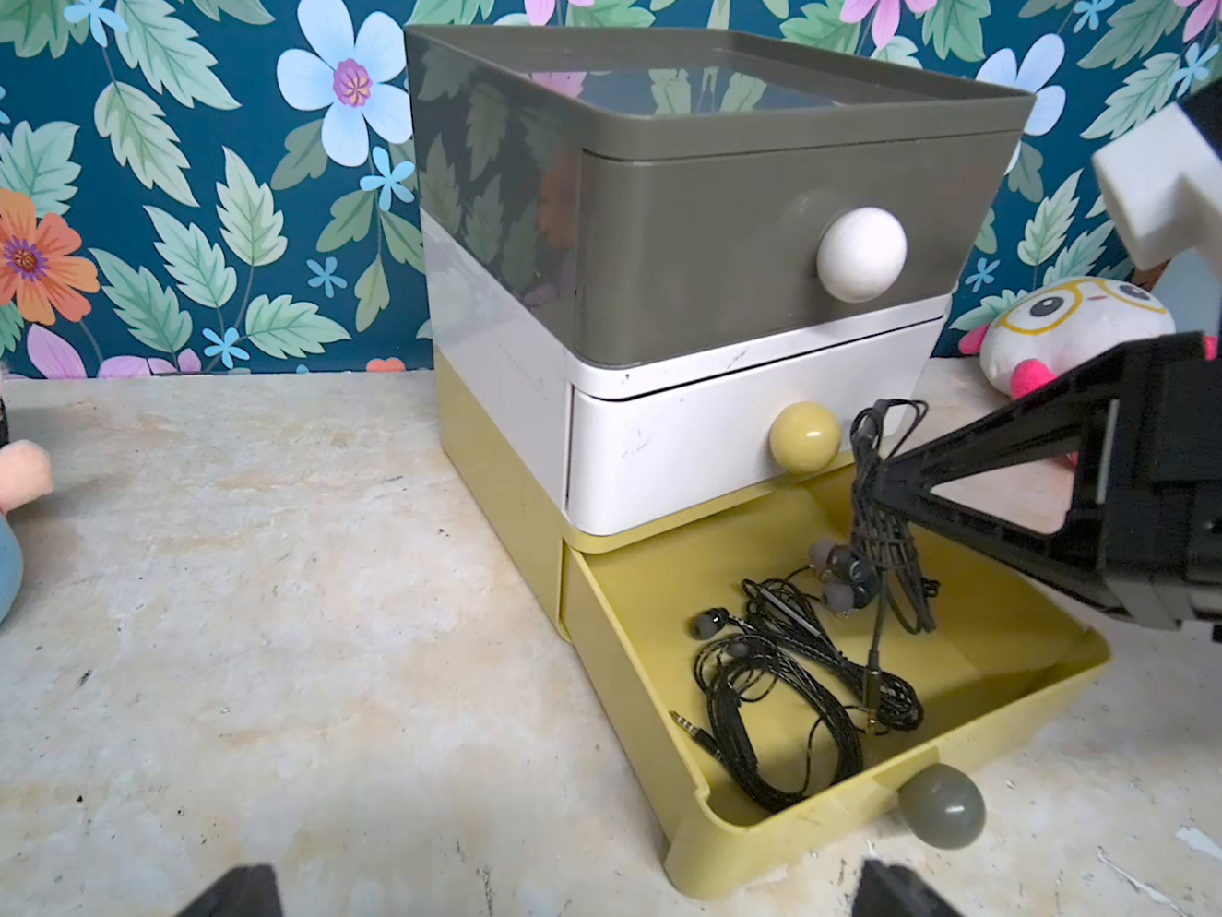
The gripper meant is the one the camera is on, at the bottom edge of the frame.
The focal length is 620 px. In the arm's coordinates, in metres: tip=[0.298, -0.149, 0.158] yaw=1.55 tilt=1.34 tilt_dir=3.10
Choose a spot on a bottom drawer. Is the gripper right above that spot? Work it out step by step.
Bottom drawer: at (758, 844)
Going straight down, the gripper lands: below the image
Error right in the image: about 0.066 m
Error up in the image: about 0.056 m
Image right, in the arm's axes = (cos(yaw), sin(yaw)) = (cos(1.55), sin(1.55)) = (0.021, 1.000)
Image up, in the arm's axes = (-sin(yaw), cos(yaw)) = (-1.000, 0.021)
Move = error right * image right + error up * image up = 0.066 * (0.021, 1.000) + 0.056 * (-1.000, 0.021) = (-0.055, 0.067) m
Goal = tip + move = (0.298, -0.149) + (-0.055, 0.067) = (0.243, -0.082) m
Length of the move = sqrt((-0.055)^2 + 0.067^2) = 0.087 m
Lined up (within 0.02 m)? 0.087 >= 0.02, so no
